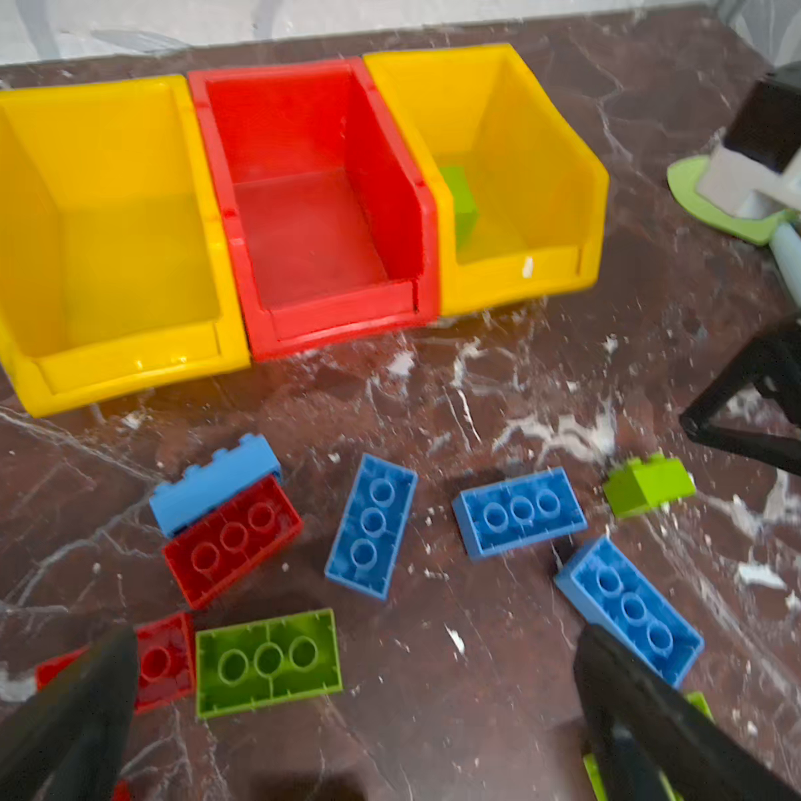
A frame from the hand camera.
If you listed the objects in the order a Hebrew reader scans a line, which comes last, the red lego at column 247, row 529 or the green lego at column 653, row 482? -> The red lego.
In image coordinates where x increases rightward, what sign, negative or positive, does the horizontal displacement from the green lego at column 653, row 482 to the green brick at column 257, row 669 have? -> Negative.
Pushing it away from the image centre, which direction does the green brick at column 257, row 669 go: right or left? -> Left.
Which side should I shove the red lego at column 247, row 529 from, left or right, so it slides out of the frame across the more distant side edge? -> Left.
